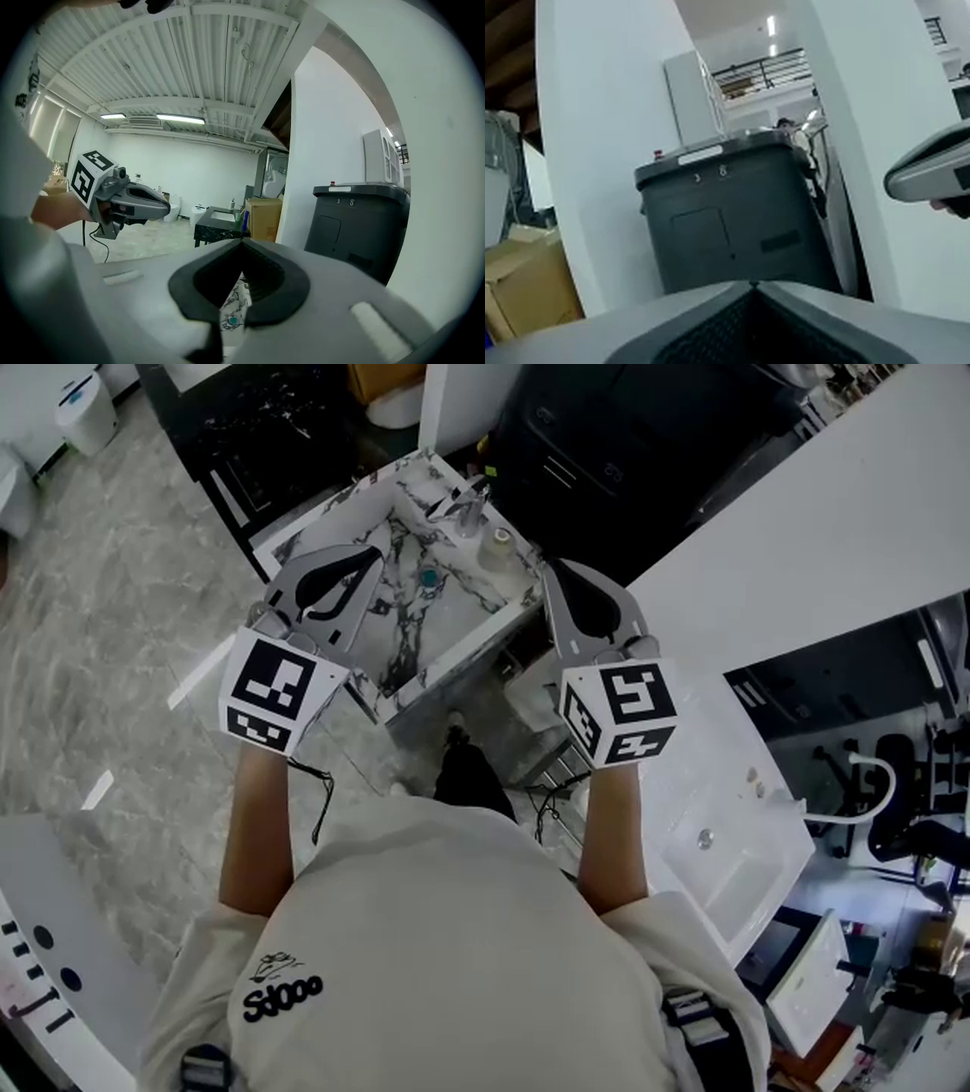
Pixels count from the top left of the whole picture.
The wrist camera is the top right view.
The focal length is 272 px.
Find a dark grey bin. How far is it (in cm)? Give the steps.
Position in the image: (737, 218)
Opposite edges: (651, 245), (816, 205)
Span in pixels = √((816 − 651)² + (245 − 205)²) = 170 px
Actual span ≈ 53.0 cm
Depth = focal length × actual span ÷ span in pixels = 272 × 53.0 ÷ 170 = 84.8 cm
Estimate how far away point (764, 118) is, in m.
5.366
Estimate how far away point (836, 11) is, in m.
0.475
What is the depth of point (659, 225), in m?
0.793
